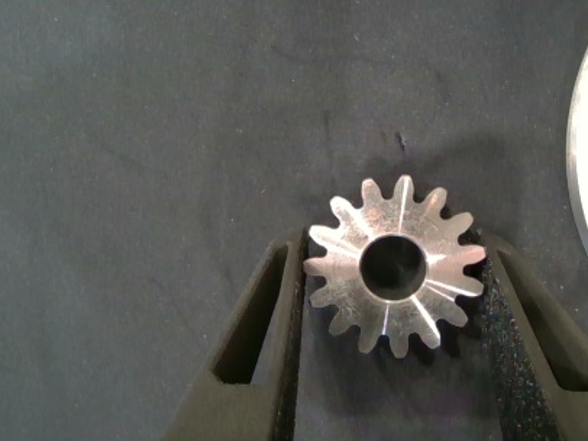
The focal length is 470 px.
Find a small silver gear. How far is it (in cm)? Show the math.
Location: (388, 295)
Edges: (390, 344), (398, 181)
Size in the image = sqrt((398 - 390)^2 + (344 - 181)^2) = 163 px
True size: about 4.0 cm
Distance = focal length * true size / size in the image = 470 * 4.0 / 163 = 11.5 cm
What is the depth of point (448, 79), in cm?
12.4
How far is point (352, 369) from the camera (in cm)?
13.6
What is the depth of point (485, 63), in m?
0.123
